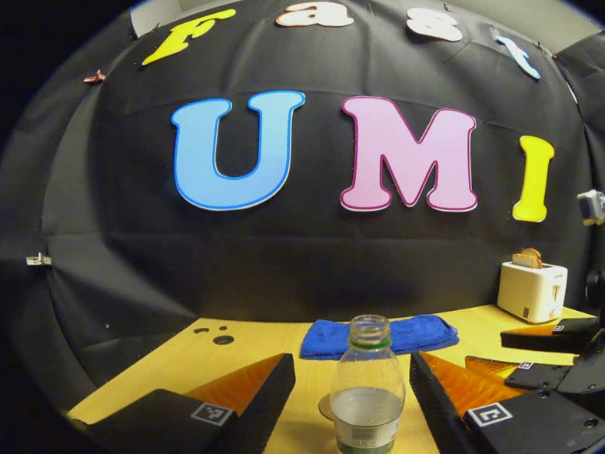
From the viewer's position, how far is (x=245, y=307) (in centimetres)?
60.0

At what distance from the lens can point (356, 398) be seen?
13.9 centimetres

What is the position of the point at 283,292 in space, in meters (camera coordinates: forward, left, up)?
(0.581, 0.051, -0.180)

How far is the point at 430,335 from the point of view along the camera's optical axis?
0.430 m

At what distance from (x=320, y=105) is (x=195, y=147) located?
311 mm

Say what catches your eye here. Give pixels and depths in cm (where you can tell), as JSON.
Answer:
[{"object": "round brown coaster", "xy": [324, 407], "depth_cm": 27.8}, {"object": "wooden table", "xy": [254, 339], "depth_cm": 52.8}, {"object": "clear water bottle", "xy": [367, 398]}]

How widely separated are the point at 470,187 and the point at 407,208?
0.188 meters

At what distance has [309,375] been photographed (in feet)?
1.224

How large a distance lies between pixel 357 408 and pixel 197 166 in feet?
1.907

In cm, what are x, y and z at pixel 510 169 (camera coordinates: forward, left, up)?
(49.0, -56.9, 20.2)

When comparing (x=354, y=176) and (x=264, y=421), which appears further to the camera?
(x=354, y=176)

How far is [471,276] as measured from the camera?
1.789 feet

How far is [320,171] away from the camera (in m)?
0.523

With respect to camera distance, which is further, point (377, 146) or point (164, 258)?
point (164, 258)

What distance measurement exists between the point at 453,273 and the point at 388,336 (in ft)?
1.685

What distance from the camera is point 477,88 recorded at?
1.580 feet

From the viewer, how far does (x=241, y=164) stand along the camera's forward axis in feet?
1.725
